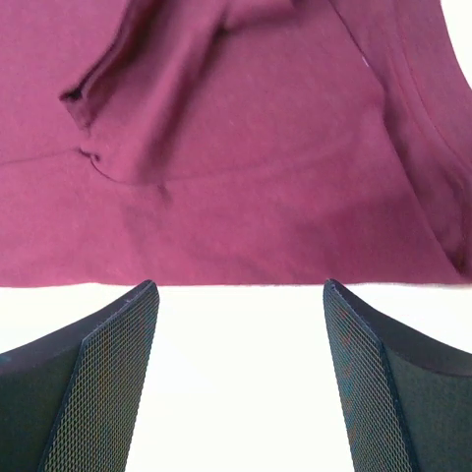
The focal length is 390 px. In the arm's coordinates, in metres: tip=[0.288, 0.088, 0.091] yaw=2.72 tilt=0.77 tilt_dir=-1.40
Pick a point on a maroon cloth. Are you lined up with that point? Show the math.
Maroon cloth: at (262, 142)
Spot straight below the gripper: (307, 243)
Gap right in the picture ~ -0.027 m
Gap up in the picture ~ 0.054 m
Picture right, in the arm's axes = (cos(yaw), sin(yaw)) = (cos(2.72), sin(2.72)) = (-0.912, 0.409)
Picture up, in the arm's axes = (-sin(yaw), cos(yaw)) = (-0.409, -0.912)
Move = gap right * picture right + gap up * picture up = -0.027 * (-0.912, 0.409) + 0.054 * (-0.409, -0.912) = (0.003, -0.060) m
Target = tip + move = (0.288, 0.088) + (0.003, -0.060) = (0.291, 0.028) m
Length of the move = sqrt(0.003**2 + (-0.060)**2) = 0.060 m
Lined up (within 0.02 m)? 0.060 >= 0.02, so no
